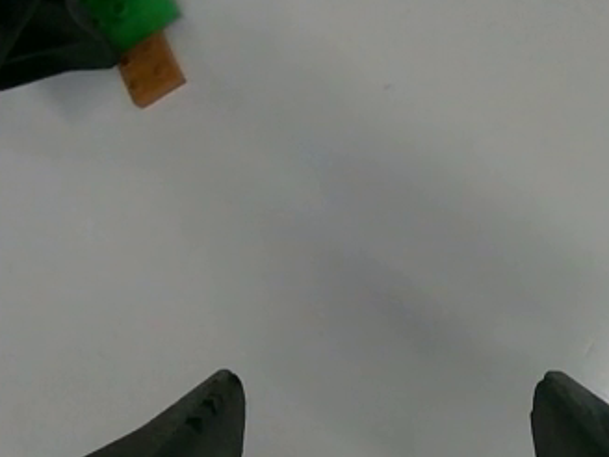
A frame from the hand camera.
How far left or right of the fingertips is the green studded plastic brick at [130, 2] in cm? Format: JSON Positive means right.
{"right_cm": -14.0}
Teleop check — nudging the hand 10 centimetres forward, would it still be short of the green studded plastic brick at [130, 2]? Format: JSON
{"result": true}
